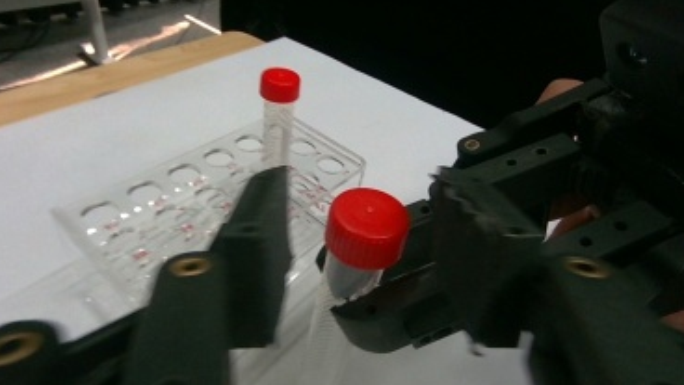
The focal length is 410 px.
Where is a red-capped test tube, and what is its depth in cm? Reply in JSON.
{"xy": [279, 79], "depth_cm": 20.7}
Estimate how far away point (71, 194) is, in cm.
29.6
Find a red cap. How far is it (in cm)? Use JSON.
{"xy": [367, 227], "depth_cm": 10.0}
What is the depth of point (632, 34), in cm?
12.1
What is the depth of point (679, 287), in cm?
9.7
